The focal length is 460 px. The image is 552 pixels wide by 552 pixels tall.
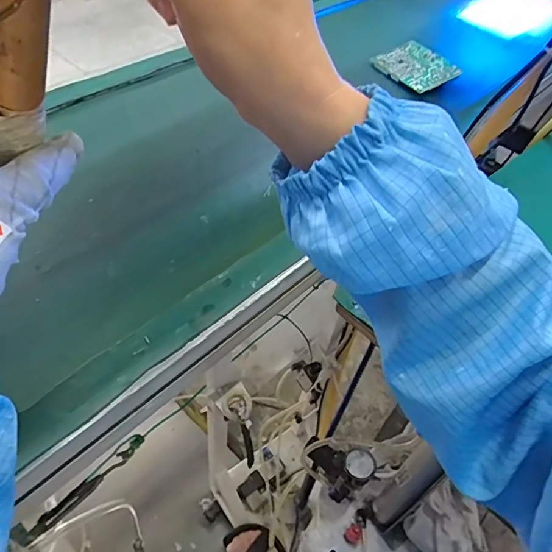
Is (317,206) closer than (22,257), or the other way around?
(317,206)

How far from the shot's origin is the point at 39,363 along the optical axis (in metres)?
0.39

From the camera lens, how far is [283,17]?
17.1cm

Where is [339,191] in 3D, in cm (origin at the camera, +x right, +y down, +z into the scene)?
(2.7, -3.6, 19.5)

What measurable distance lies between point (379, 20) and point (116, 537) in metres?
1.34

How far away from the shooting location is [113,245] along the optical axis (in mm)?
510

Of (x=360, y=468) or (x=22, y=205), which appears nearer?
(x=22, y=205)

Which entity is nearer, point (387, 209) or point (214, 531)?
point (387, 209)

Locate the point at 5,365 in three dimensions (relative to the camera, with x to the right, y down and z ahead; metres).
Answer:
(-0.224, 0.075, 0.380)

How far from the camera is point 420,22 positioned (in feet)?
3.46

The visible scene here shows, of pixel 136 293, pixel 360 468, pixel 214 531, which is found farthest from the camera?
pixel 214 531

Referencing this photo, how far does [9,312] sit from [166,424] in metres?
0.80

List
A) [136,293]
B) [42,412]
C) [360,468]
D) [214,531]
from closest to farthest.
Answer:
[42,412] < [136,293] < [360,468] < [214,531]

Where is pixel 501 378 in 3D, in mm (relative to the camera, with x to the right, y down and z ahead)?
(108, 49, 220)

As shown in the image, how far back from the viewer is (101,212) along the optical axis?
0.54 m

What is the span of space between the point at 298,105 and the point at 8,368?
1.094 feet

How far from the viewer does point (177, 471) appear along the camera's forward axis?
3.670 ft

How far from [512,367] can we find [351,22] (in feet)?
3.84

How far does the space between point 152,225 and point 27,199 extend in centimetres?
30.6

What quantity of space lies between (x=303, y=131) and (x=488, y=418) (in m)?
0.18

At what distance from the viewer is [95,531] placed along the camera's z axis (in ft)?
3.26

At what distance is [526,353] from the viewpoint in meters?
0.21

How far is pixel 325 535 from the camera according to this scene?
62.2 cm
